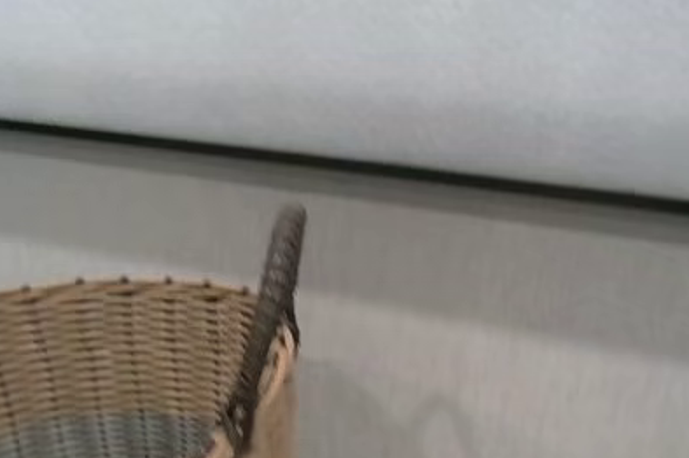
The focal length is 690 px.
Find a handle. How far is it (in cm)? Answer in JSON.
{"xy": [282, 257], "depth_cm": 30.3}
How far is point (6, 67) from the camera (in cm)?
62.4
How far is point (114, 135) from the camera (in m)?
0.609
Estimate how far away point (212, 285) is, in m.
0.526
